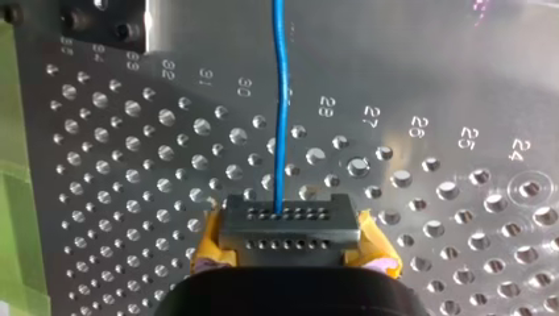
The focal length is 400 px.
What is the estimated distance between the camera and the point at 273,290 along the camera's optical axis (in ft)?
0.26

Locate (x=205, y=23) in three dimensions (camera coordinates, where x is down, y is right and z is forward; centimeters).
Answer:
(-6.6, -3.4, 18.0)

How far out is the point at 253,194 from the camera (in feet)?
0.67

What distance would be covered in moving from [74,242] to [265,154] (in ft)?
0.51

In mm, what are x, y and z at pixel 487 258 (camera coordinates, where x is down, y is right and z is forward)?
(41, 93, 181)

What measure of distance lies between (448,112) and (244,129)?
3.62 inches

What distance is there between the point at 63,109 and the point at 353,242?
0.614ft

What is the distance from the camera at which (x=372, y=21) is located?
0.521 ft

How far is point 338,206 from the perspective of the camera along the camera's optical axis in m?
0.12

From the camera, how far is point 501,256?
0.18 metres

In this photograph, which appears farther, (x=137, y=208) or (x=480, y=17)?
(x=137, y=208)

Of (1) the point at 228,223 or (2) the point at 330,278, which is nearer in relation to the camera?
(2) the point at 330,278

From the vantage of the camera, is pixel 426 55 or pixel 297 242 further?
pixel 426 55

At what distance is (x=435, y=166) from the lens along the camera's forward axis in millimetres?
173

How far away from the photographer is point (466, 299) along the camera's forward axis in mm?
191

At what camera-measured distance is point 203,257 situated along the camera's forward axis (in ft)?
0.37

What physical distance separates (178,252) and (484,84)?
0.597ft
